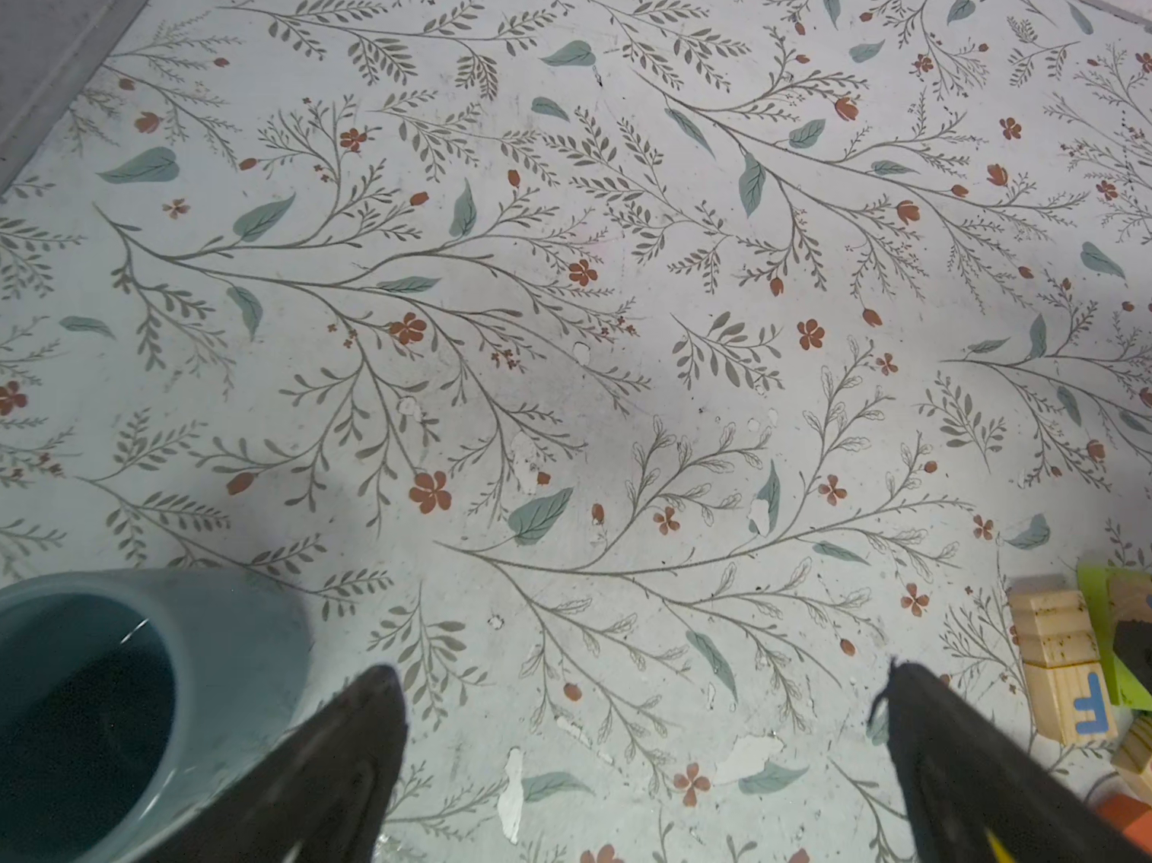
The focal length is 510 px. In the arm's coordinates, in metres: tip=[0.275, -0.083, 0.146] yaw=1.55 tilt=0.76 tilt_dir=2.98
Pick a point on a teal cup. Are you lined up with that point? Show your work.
Teal cup: pixel (83, 701)
Going straight down, the gripper lands at: (604, 617)
Error right in the image ~ -0.186 m
Error up in the image ~ -0.022 m
Image right, in the arm's axes = (cos(yaw), sin(yaw)) = (cos(1.55), sin(1.55)) = (0.021, 1.000)
Image up, in the arm's axes = (-sin(yaw), cos(yaw)) = (-1.000, 0.021)
Move = error right * image right + error up * image up = -0.186 * (0.021, 1.000) + (-0.022) * (-1.000, 0.021) = (0.018, -0.186) m
Target = tip + move = (0.275, -0.083) + (0.018, -0.186) = (0.293, -0.269) m
Length of the move = sqrt(0.018**2 + (-0.186)**2) = 0.187 m
Lined up (within 0.02 m)? 0.187 >= 0.02, so no
